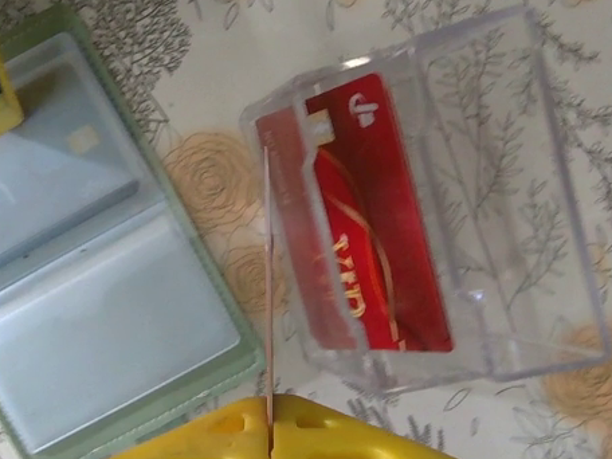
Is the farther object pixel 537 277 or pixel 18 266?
pixel 537 277

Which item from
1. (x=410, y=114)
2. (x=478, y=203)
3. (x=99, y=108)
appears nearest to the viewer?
(x=410, y=114)

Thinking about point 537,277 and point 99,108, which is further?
point 537,277

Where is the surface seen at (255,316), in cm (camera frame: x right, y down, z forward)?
(-2.0, 3.4, 20.8)

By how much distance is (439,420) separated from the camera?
21.8cm

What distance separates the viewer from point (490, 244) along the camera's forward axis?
214 millimetres

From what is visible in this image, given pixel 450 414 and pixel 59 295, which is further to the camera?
pixel 450 414

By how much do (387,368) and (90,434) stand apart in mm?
121

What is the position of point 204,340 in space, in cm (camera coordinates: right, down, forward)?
(-3.9, 4.2, 19.9)

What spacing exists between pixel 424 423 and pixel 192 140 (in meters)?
0.147

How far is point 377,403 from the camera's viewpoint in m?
0.215

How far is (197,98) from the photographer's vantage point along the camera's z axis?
19.9cm

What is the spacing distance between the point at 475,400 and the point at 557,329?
0.044 m

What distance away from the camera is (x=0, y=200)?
0.186 m

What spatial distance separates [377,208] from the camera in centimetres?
16.8

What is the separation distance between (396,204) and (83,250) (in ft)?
0.380

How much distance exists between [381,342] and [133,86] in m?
0.132

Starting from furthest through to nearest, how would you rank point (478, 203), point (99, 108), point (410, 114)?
point (478, 203), point (99, 108), point (410, 114)

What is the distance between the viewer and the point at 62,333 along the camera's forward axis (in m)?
0.193

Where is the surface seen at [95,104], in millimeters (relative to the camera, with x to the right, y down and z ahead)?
(-77, -46, 185)

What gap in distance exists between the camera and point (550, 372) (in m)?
0.216

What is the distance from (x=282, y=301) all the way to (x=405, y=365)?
0.175 ft

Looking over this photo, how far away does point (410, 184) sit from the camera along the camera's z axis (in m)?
0.159
